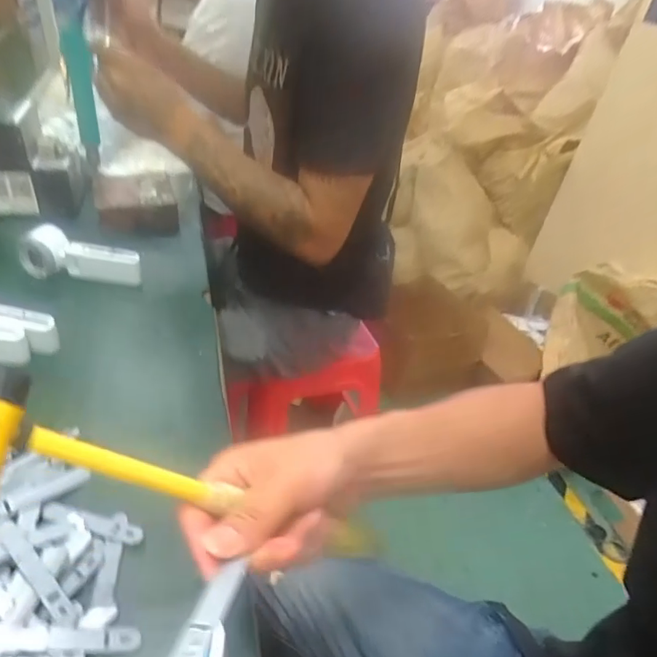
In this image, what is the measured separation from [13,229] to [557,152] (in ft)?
5.454

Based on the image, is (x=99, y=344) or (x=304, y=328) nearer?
(x=99, y=344)

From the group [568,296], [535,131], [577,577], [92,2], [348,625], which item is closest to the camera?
[348,625]

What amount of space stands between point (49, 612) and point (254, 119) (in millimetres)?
701

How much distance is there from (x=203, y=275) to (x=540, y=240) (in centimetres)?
128.1

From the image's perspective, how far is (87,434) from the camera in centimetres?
71.7

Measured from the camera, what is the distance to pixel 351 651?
488 millimetres

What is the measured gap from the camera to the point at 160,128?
0.666 m

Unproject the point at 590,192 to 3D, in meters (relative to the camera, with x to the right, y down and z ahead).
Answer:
(0.719, -0.360, 1.609)

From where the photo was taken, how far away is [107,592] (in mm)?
311

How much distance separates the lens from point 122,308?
0.665 metres

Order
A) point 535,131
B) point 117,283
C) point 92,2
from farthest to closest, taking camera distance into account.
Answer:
point 535,131 > point 92,2 > point 117,283

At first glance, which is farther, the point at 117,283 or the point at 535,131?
the point at 535,131

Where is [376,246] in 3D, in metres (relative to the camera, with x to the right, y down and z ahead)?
(0.070, -0.129, 0.876)

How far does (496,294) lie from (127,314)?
1427 millimetres

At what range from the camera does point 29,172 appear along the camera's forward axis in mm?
764

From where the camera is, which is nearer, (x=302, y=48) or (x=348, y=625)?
(x=348, y=625)

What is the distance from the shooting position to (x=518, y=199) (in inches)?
71.35

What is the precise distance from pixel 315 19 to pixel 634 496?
76.8cm

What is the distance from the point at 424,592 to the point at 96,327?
55.3 cm

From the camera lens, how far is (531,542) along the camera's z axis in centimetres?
127.7

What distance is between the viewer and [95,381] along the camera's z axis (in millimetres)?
705

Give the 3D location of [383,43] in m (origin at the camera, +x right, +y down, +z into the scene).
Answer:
(0.087, -0.524, 1.054)
